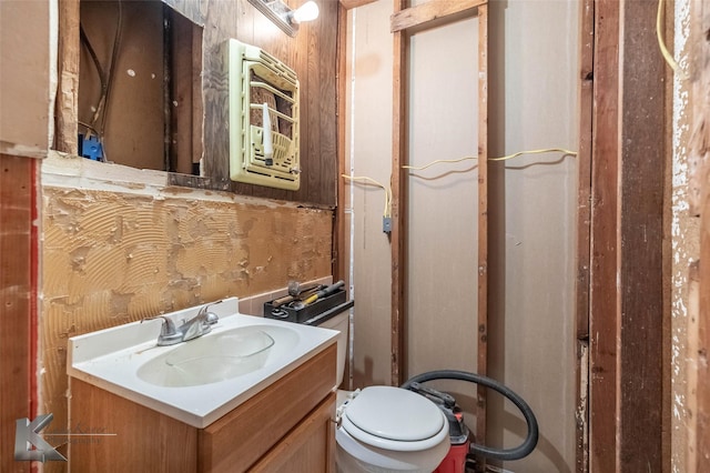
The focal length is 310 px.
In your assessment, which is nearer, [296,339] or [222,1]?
[296,339]

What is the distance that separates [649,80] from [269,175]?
1138mm

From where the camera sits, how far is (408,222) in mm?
1637

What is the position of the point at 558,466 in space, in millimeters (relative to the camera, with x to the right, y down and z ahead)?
(882, 997, 1333)

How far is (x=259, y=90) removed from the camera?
1224 millimetres

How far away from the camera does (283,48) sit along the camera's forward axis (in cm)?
140

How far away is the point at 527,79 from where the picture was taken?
4.55 ft

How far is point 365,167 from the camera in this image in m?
1.74

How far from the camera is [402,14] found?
1549 mm

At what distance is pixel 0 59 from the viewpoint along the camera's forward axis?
22.5 inches

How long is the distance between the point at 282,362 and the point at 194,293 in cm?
48

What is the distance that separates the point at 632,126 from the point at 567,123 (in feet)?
2.60

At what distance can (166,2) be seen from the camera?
37.1 inches

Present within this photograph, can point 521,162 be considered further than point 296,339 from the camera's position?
Yes

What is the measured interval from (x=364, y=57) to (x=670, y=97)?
4.79 feet

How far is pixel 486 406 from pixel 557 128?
1301 millimetres

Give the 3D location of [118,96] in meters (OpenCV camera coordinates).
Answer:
(-0.81, -0.48, 1.05)

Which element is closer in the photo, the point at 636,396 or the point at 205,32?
the point at 636,396

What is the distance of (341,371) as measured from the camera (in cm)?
146

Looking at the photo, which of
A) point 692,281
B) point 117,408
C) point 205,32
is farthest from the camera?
point 205,32

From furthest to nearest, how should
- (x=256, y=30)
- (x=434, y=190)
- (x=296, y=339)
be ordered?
(x=434, y=190) > (x=256, y=30) > (x=296, y=339)

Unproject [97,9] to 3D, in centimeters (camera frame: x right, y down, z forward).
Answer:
(-87, -76, 103)

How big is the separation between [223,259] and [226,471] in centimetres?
70
